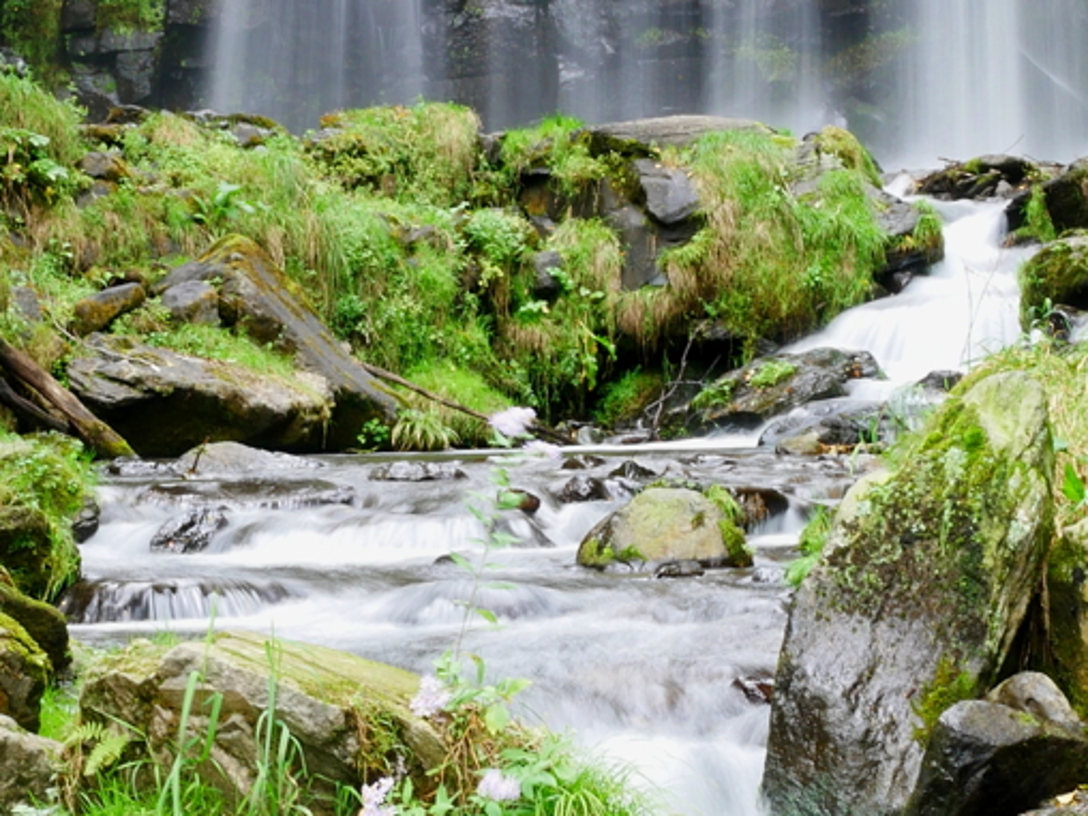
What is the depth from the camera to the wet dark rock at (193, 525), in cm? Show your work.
Opposite edges: (154, 550), (223, 509)
Real size parallel to the image plane ≈ 36.1 cm
Size in pixels = √((223 - 154)² + (550 - 509)²) = 80 px
Focal length ≈ 1490 px
Depth = focal length × real size / size in pixels = 1490 × 36.1 / 80 = 672.4 cm
